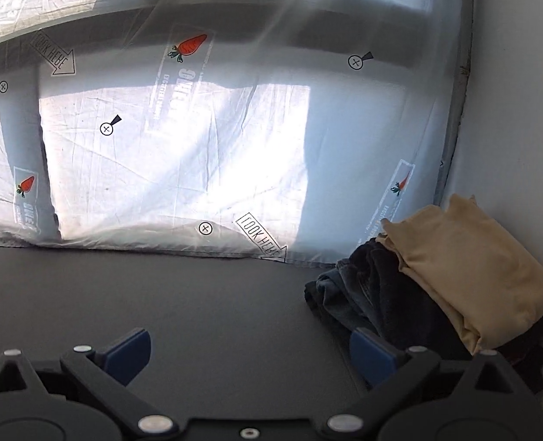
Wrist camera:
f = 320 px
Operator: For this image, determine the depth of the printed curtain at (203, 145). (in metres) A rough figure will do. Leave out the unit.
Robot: 0.60
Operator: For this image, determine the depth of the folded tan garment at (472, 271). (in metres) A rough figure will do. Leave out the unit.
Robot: 0.34
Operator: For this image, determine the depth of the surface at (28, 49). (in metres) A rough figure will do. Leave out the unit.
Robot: 0.46
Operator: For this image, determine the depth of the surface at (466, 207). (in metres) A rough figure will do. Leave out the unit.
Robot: 0.44
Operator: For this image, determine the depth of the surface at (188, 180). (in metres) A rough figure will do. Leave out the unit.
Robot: 0.63
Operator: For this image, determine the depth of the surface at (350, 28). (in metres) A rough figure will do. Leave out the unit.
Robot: 0.50
